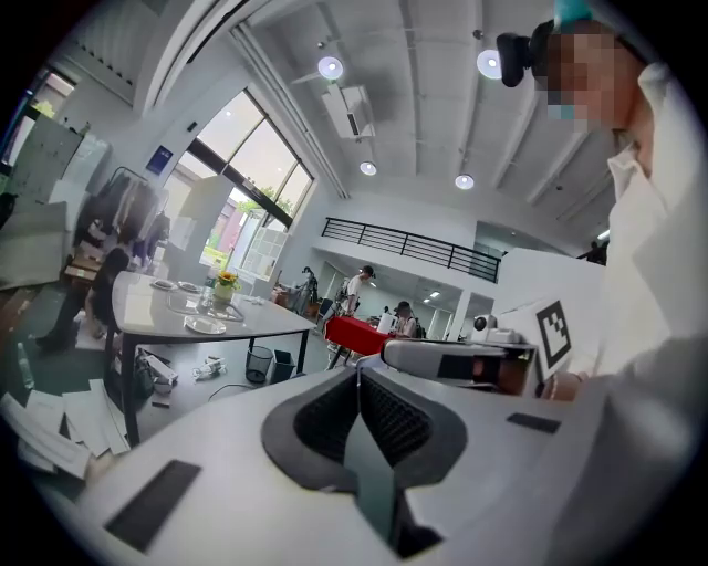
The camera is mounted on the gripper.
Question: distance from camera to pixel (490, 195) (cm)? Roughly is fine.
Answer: 444 cm

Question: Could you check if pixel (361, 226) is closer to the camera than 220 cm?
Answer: No

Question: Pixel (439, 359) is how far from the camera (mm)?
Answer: 117 mm

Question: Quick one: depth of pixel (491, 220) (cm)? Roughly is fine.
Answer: 435 cm

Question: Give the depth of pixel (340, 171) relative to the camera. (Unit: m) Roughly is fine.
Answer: 5.46 m

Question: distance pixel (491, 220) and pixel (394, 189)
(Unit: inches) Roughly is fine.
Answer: 139 in

